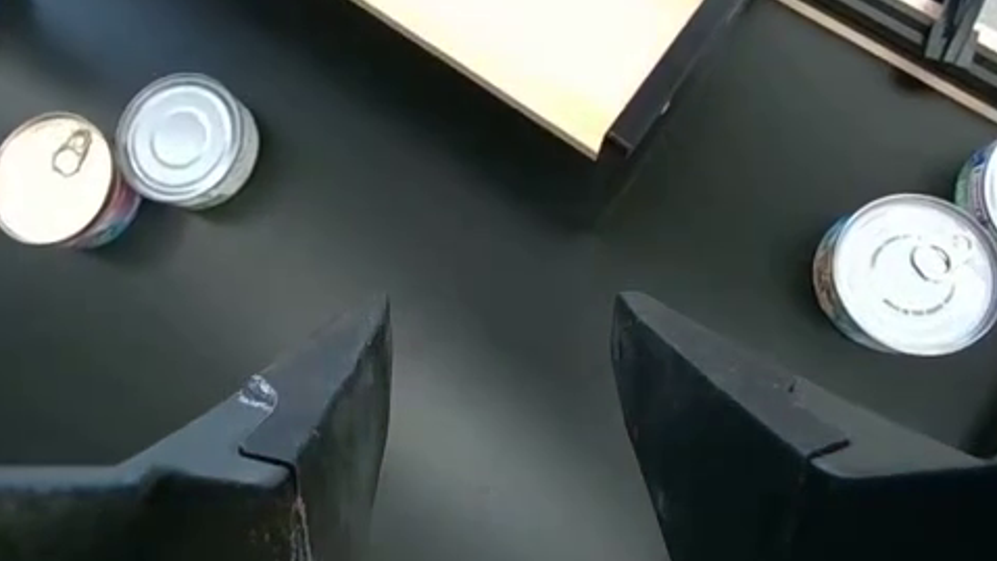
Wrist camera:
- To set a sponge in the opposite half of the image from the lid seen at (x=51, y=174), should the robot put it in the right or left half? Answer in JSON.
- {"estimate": "right"}
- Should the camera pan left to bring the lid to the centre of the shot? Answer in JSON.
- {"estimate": "yes"}
